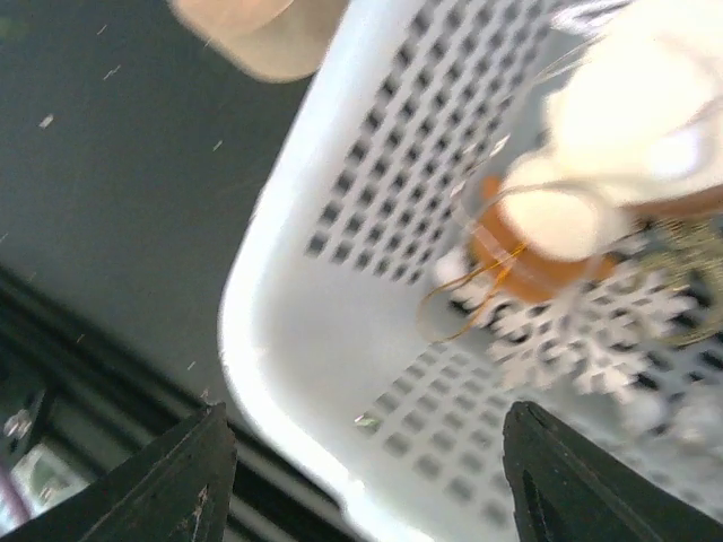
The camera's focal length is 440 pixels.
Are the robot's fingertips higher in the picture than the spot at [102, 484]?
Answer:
Yes
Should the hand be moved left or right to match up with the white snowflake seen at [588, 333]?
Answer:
Right
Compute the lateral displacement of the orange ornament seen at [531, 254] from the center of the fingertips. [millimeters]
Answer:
65 millimeters right
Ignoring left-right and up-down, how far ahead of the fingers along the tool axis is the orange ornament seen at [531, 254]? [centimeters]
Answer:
About 9.2 centimeters
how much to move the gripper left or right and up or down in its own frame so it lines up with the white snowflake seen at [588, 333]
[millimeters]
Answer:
90 millimeters right and 29 millimeters down
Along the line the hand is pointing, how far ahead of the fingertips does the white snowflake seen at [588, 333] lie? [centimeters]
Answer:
About 8.1 centimeters
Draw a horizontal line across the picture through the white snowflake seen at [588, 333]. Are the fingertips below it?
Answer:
Yes
